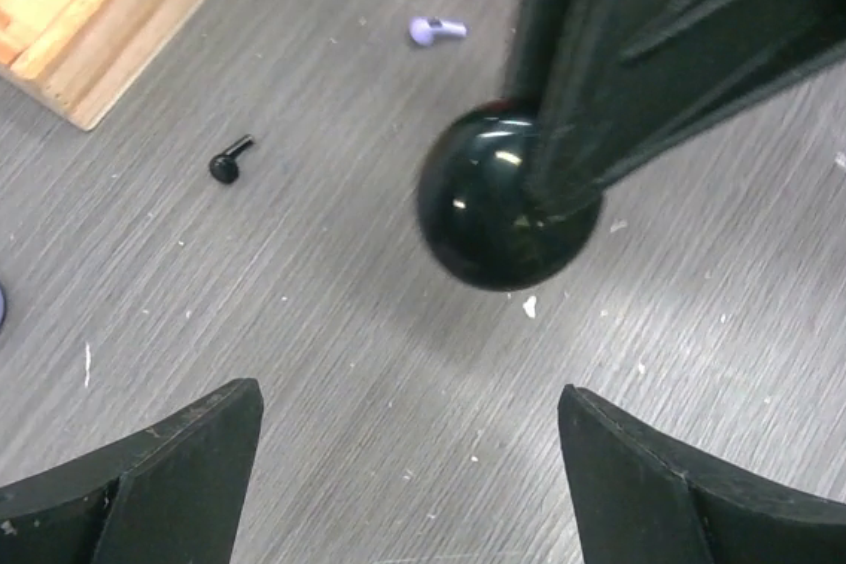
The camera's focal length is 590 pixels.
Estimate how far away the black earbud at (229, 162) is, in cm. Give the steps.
Actual size ≈ 3.1 cm
Edges: (215, 177), (252, 140)
Size in the image = √((252 − 215)² + (177 − 140)²) = 52 px
Depth = focal length × actual size / size in the image = 590 × 3.1 / 52 = 35.2 cm
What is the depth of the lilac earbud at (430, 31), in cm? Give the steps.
Actual size ≈ 3.4 cm
Edges: (408, 31), (466, 31)
Size in the image = 466 − 408 = 58 px
Depth = focal length × actual size / size in the image = 590 × 3.4 / 58 = 34.6 cm
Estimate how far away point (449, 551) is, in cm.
27.7
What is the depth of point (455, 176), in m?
0.136
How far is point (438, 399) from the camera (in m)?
0.295
